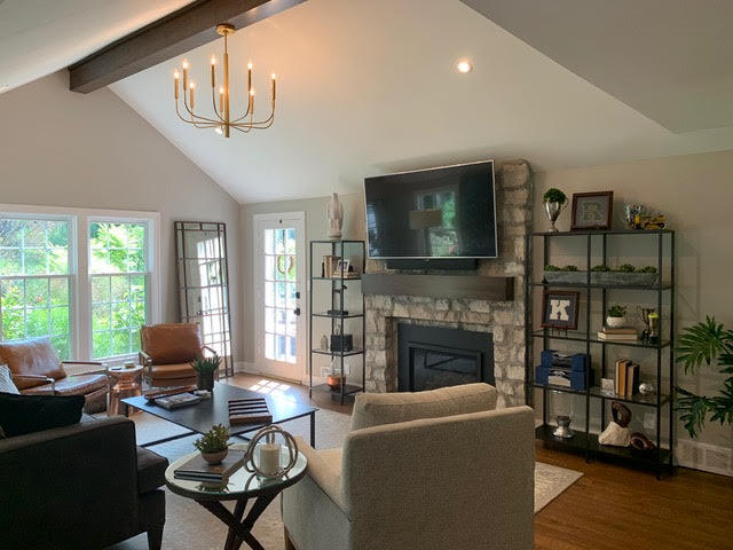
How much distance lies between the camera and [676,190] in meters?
4.12

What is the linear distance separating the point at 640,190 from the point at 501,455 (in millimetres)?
2738

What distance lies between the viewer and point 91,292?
600 cm

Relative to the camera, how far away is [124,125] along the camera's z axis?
20.3 feet

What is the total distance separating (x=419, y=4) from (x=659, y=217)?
2217mm

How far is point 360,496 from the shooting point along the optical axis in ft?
7.36

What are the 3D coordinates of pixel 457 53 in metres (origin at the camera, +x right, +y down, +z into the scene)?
(0.63, -1.52, 3.92)

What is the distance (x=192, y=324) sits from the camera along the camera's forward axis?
6027 millimetres

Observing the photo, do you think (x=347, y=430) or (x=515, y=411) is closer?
(x=515, y=411)

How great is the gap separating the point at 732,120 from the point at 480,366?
9.26ft

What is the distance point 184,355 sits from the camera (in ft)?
19.2

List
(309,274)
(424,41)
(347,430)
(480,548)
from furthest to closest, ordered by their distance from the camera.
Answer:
1. (309,274)
2. (347,430)
3. (424,41)
4. (480,548)

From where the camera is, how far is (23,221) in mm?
5559

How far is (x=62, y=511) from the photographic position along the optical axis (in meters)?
2.60

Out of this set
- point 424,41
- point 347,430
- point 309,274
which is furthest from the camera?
point 309,274

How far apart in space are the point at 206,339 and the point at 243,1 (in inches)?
171

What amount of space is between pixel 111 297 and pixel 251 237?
6.01 ft

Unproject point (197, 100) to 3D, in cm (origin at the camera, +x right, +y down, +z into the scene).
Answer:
(-169, -175, 571)

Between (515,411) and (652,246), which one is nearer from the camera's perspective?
(515,411)

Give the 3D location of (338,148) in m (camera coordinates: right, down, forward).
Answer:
(-0.27, -1.23, 5.56)

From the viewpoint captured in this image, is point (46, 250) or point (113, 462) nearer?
point (113, 462)

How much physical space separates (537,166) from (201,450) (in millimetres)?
3505

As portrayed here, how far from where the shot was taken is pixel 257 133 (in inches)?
231
